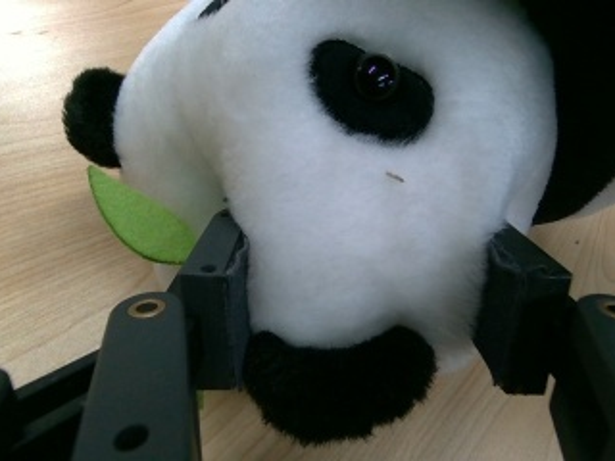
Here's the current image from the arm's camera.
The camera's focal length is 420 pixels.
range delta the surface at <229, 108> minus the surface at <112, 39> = -4.4 inches
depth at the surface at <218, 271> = 2.9 inches
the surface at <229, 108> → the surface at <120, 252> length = 3.1 inches
